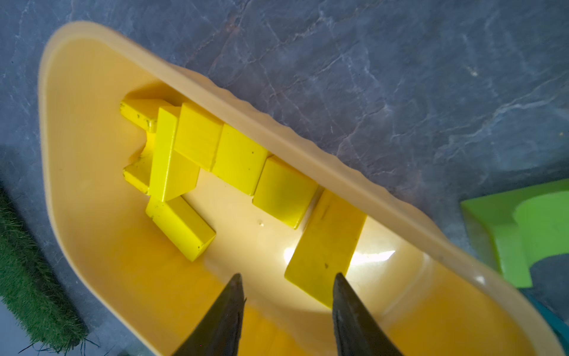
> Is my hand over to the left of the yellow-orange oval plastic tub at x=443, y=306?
yep
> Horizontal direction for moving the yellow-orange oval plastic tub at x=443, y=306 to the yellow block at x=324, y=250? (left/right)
left
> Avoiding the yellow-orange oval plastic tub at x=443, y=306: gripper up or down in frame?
up
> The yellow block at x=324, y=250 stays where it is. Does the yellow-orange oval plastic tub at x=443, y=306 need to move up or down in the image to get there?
up
